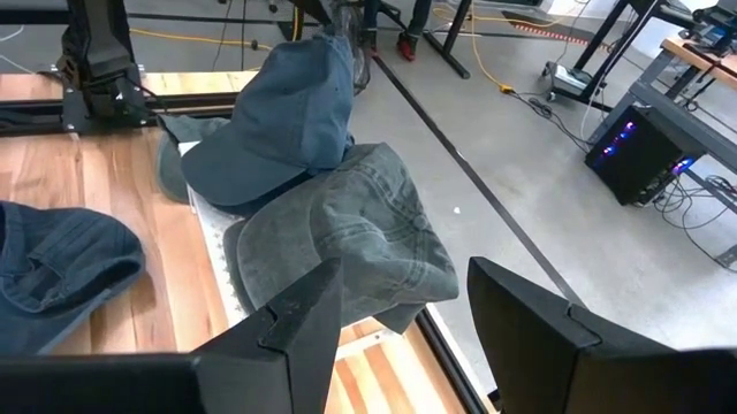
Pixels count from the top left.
> How far ahead of your fingertips is the blue hat at <282, 139>, counting only the way the gripper faces? Tell me briefly.
I'd say 310 mm.
> Which way is the blue hat at <282, 139> from the fingertips, left or right, and how far? Tell me briefly.
My estimate is 112 mm to the left.
